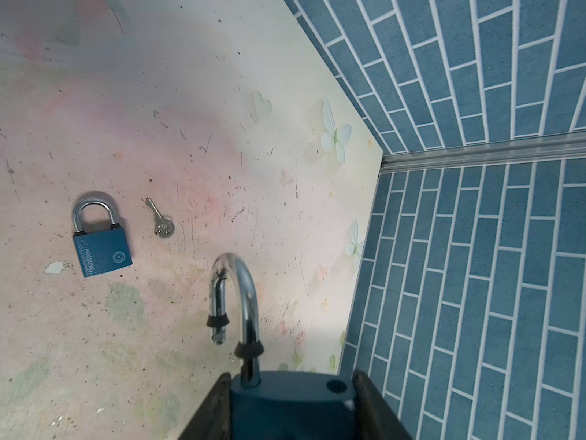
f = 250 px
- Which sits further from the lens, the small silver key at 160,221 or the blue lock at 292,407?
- The small silver key
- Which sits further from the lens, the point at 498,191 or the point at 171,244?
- The point at 498,191
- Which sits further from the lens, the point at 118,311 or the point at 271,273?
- The point at 271,273
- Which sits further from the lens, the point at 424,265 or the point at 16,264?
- The point at 424,265
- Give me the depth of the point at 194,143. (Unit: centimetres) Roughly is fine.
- 29 cm
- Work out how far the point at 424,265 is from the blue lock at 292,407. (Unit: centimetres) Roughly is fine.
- 59 cm
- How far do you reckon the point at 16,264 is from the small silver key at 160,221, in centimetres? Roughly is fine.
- 11 cm
